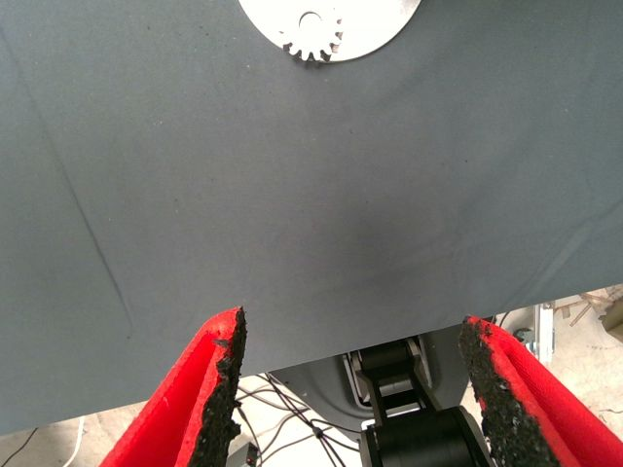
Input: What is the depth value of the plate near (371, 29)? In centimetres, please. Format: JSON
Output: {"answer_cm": 27.2}
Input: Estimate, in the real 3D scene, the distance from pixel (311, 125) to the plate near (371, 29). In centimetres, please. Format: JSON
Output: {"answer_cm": 7.9}
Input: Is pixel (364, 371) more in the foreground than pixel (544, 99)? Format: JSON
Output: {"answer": false}
